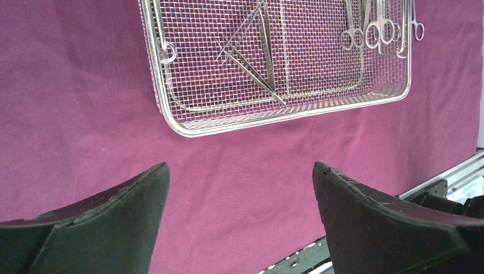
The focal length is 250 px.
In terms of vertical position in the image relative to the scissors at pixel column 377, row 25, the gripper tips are further down.
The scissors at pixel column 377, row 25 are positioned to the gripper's right.
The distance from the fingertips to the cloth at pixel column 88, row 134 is 17.2 cm.
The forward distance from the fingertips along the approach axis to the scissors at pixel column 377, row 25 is 30.7 cm.
